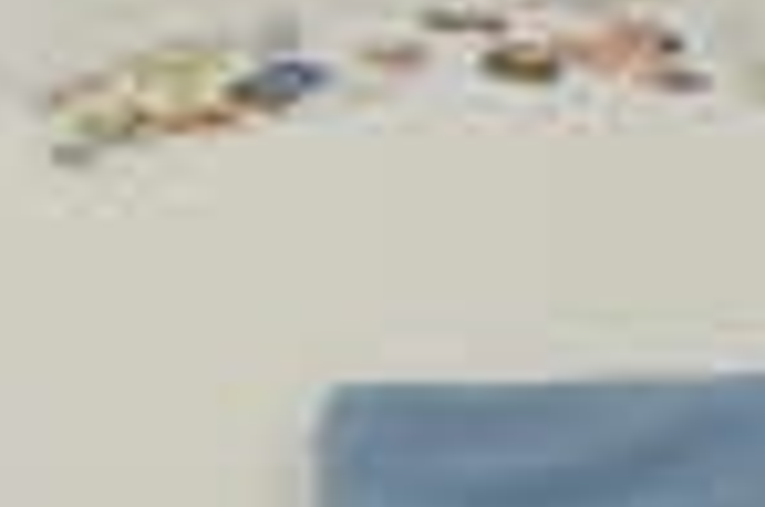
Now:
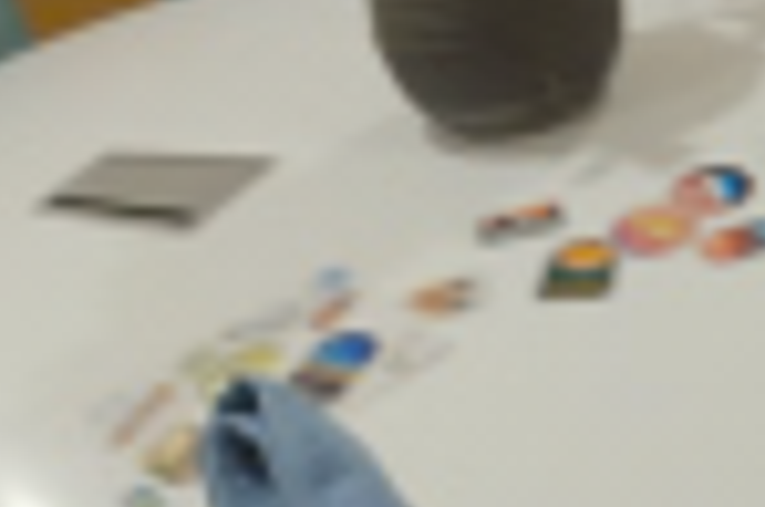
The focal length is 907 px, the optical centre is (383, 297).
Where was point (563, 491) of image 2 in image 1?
[511, 207]
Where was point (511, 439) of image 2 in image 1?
[460, 163]
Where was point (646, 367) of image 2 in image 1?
[586, 139]
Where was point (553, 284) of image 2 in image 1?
[496, 67]
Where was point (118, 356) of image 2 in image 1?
[46, 52]
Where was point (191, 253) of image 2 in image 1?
out of view
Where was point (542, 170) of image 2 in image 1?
out of view
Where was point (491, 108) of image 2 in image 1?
out of view
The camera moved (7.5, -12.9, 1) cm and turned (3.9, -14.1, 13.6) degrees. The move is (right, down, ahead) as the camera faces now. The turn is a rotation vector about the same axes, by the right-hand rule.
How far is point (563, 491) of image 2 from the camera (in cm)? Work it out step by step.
In image 1: (511, 207)
Lens distortion: small
With the camera's turn undone = (511, 207) rotated by (-3.9, 14.1, -13.6) degrees = (729, 208)
Parallax in y = 208 - 491 = -283 px
Pixels from centre = 208 - 297 = -89 px
Depth = (focal length · move down - pixels from centre · move ahead) / parallax = (907 · (-12.9) - (-89) · 1) / (-283) = (-11700.3 - (-89)) / (-283) = -11611.3 / (-283) = 41.0 cm
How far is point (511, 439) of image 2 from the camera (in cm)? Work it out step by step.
In image 1: (460, 163)
Lens distortion: small
With the camera's turn undone = (460, 163) rotated by (-3.9, 14.1, -13.6) degrees = (662, 178)
Parallax in y = 178 - 439 = -261 px
Pixels from centre = 178 - 297 = -119 px
Depth = (focal length · move down - pixels from centre · move ahead) / parallax = (907 · (-12.9) - (-119) · 1) / (-261) = (-11700.3 - (-119)) / (-261) = -11581.3 / (-261) = 44.4 cm
